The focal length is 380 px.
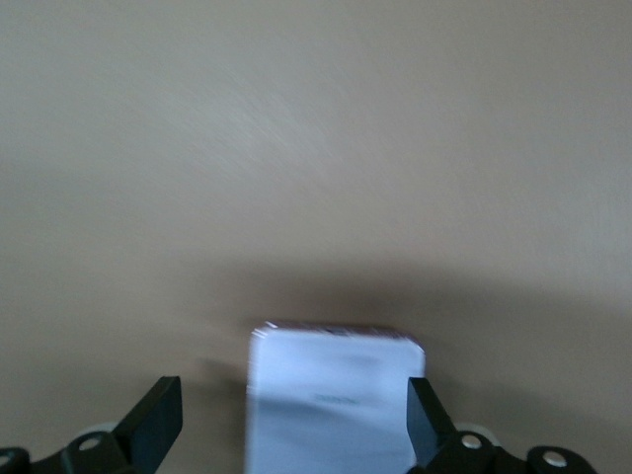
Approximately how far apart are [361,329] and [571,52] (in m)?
0.15

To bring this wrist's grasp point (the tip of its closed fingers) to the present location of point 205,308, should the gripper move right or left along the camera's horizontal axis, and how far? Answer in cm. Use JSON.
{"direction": "left", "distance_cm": 4.2}

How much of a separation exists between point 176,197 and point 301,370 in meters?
0.10

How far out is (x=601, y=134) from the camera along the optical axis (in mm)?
166

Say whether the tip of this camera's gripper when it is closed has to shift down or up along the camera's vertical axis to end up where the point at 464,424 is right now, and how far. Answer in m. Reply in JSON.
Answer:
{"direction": "down", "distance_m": 0.023}

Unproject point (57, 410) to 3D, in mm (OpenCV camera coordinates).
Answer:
(-127, 82, 184)

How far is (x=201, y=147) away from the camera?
6.77 inches

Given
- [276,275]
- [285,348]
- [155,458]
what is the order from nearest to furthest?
[155,458] → [285,348] → [276,275]

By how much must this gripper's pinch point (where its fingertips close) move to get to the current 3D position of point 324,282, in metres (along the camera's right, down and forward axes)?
(0.013, -0.043, 0.010)

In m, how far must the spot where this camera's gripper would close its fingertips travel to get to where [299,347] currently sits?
0.02

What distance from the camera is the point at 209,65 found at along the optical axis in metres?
0.17

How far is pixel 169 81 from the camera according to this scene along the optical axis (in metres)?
0.17

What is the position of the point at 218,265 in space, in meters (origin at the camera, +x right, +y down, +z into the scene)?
(-0.046, 0.011, 0.176)

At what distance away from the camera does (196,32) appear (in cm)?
16.8

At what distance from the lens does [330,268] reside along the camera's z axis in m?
0.17

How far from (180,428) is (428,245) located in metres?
0.13

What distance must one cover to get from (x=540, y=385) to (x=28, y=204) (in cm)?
25.3

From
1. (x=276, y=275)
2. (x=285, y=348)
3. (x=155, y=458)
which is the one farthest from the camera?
(x=276, y=275)

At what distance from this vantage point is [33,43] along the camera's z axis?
0.17 meters

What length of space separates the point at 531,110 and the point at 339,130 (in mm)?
85

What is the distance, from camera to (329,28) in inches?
6.50

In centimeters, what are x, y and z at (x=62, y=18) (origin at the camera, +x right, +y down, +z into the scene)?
(-11.4, -9.9, 16.8)

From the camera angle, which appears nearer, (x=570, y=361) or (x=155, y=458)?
(x=155, y=458)

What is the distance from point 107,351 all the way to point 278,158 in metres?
0.12

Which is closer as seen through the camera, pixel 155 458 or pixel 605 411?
pixel 155 458

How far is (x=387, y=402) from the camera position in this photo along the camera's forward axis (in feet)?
0.50
